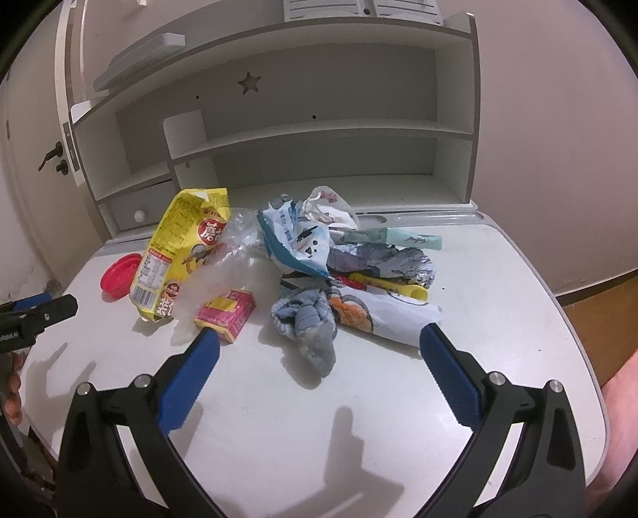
<question>Report the point-to-point distance between pixel column 362, row 161 and pixel column 303, row 466.
[A] 111 mm
[B] 237 mm
[C] 509 mm</question>
<answer>[C] 509 mm</answer>
<question>Tell me which of pixel column 255, row 278 and pixel column 320, row 342 sits nearer to the lens.
[A] pixel column 255, row 278
[B] pixel column 320, row 342</question>
<answer>[B] pixel column 320, row 342</answer>
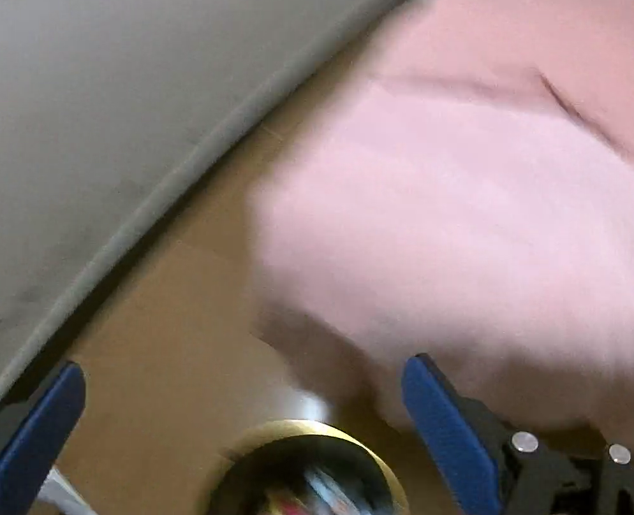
<question>Report the point-to-point distance between pixel column 56, row 62 and pixel column 350, row 235.
[A] 510 mm
[B] 364 mm
[C] 260 mm
[D] 714 mm</question>
<answer>[D] 714 mm</answer>
<question>Tell me which of pixel column 56, row 62 and pixel column 311, row 375 sits nearer to the lens.
[A] pixel column 311, row 375
[B] pixel column 56, row 62</question>
<answer>[A] pixel column 311, row 375</answer>
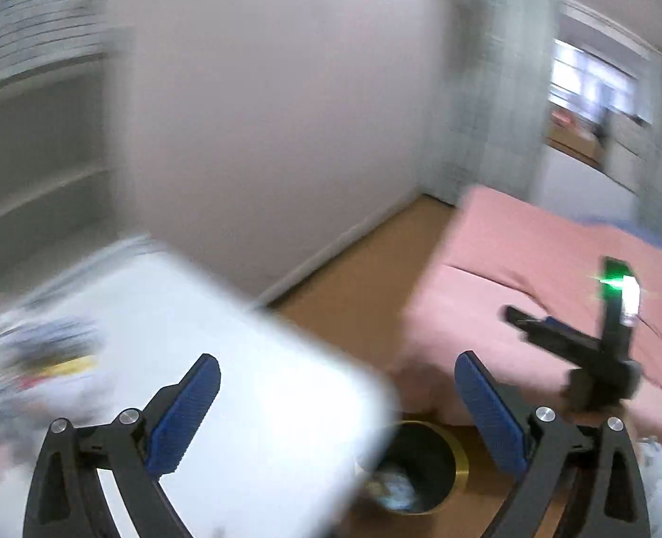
<question>Report the point-to-point distance between pixel column 544, row 362 and pixel column 113, row 309.
[A] 800 mm
[B] 377 mm
[C] 178 mm
[D] 84 mm</question>
<answer>[A] 800 mm</answer>
<question>Tell me which of pixel column 544, row 362 and pixel column 113, row 309 sits nearer to the lens.
[A] pixel column 544, row 362
[B] pixel column 113, row 309</question>
<answer>[B] pixel column 113, row 309</answer>
